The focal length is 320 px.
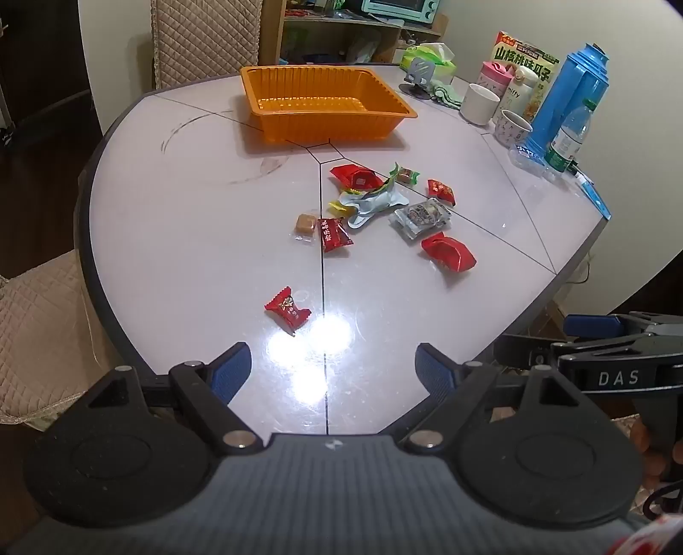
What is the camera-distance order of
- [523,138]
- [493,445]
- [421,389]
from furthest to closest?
[523,138]
[421,389]
[493,445]

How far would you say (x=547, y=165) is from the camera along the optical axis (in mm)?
587

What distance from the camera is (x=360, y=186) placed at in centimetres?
43.4

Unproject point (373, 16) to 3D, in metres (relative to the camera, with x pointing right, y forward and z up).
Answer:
(0.177, 1.090, 1.148)

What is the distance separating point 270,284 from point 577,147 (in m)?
0.695

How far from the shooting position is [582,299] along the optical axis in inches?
42.94

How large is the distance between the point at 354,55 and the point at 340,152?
123.9 cm

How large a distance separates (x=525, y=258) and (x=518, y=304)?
99 millimetres

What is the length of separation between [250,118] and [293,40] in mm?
1184

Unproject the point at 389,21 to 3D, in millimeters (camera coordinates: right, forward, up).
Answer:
(248, 1099, 1121)

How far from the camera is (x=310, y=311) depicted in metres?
0.311

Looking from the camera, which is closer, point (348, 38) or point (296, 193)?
point (296, 193)

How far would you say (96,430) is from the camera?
0.051m

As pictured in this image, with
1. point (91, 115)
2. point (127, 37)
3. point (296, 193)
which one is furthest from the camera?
point (91, 115)

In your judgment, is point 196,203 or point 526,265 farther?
point 526,265

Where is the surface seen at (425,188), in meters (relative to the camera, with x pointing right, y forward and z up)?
(0.143, 0.475, 0.129)

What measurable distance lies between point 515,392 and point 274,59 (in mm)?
1304

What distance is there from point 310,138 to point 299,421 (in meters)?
0.420

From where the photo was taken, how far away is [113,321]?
273 mm

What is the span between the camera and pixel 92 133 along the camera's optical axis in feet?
4.225

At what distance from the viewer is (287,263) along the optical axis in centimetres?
35.3

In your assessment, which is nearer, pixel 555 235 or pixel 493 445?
pixel 493 445

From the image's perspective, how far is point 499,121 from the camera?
0.623 m
